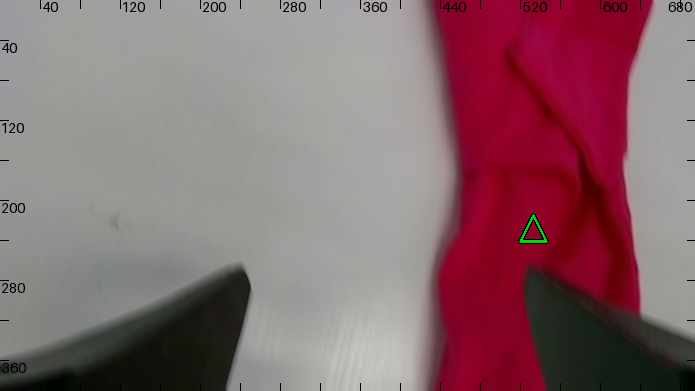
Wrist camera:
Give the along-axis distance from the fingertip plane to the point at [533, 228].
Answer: around 10.8 centimeters
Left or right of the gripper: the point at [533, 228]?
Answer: right
